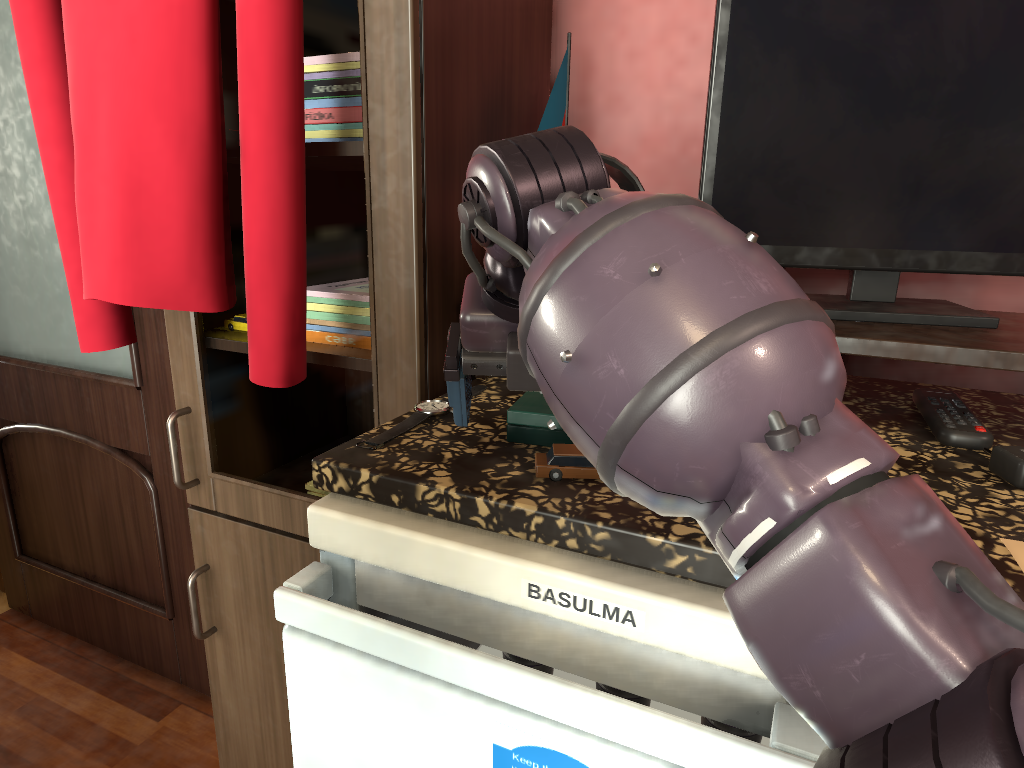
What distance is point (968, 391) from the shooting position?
81.9cm

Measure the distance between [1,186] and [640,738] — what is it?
1.721 meters

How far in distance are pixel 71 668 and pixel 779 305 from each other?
198.2 centimetres

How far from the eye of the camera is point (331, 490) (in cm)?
56.5

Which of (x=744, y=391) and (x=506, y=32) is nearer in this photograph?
(x=744, y=391)

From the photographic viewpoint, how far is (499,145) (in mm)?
356

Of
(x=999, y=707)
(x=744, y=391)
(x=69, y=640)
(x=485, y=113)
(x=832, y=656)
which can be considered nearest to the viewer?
(x=999, y=707)

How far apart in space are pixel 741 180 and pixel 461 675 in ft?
1.975

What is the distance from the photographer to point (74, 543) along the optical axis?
64.94 inches

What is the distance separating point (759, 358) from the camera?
0.802 feet

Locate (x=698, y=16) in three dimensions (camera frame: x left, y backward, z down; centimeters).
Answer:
(-25.1, -87.9, -49.4)

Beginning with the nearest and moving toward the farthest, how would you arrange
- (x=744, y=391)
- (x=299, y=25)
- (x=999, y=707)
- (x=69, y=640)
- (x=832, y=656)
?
(x=999, y=707), (x=832, y=656), (x=744, y=391), (x=299, y=25), (x=69, y=640)

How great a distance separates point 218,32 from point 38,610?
1.775 meters

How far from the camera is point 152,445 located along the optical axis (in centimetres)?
140.7

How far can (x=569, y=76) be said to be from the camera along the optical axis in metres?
0.905

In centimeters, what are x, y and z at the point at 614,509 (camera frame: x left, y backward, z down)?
(-7.6, -48.3, 9.3)

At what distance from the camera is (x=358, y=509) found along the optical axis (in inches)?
21.26

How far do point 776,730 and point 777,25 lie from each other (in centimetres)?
67.8

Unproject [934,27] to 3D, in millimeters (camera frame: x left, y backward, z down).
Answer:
(-433, -669, -365)

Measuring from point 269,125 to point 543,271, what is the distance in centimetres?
49.3

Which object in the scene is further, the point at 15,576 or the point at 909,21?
the point at 15,576

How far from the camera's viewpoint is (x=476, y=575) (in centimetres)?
48.5

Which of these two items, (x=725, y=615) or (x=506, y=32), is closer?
(x=725, y=615)
